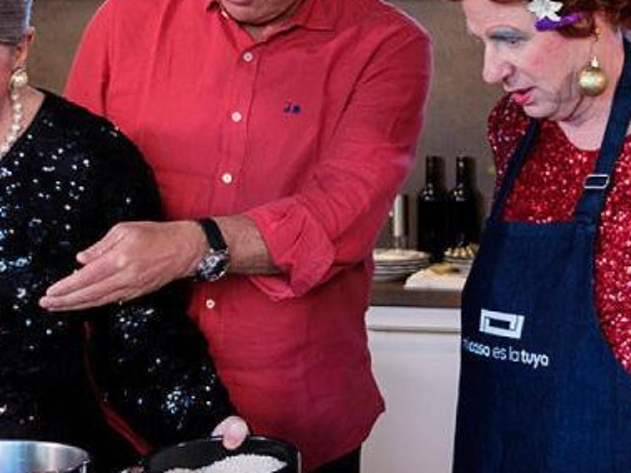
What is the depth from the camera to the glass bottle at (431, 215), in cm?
471.9
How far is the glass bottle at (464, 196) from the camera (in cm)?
472.3
